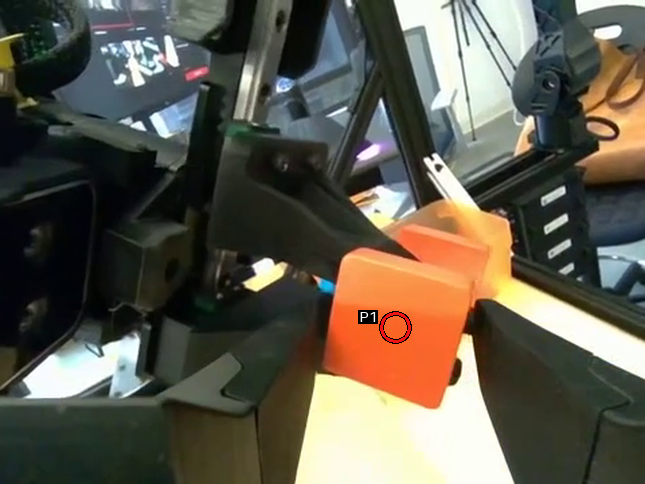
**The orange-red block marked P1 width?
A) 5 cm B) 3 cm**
B

